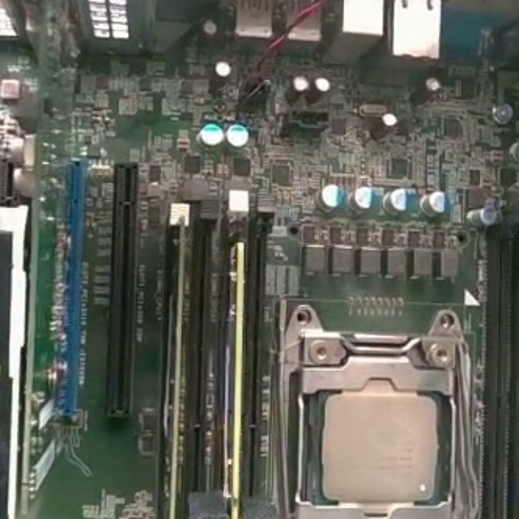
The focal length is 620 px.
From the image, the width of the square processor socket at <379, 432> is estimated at 44 mm.
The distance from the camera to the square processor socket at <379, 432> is 228 mm.
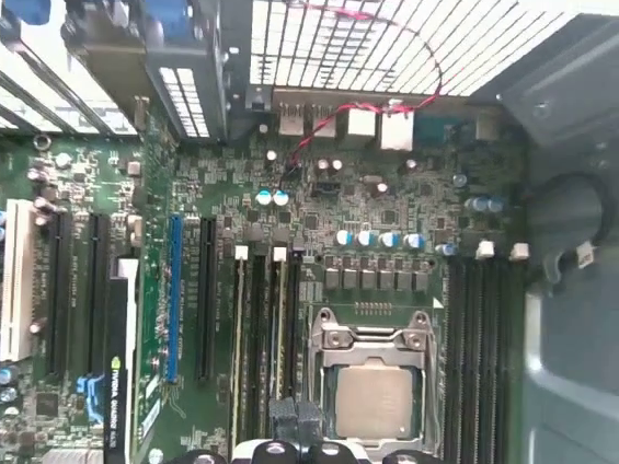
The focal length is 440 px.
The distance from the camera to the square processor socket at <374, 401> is 243 mm.
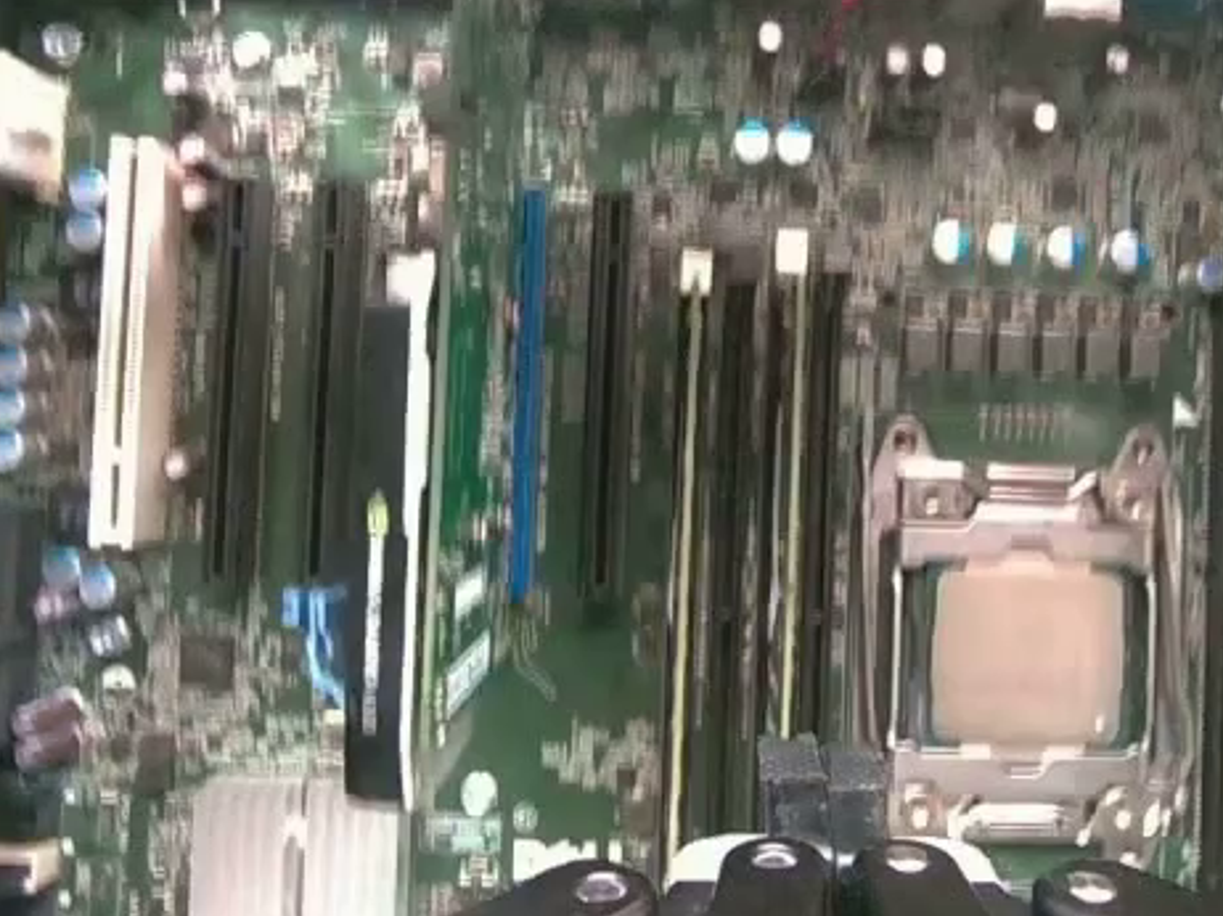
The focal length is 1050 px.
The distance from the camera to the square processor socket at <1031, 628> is 235 mm.
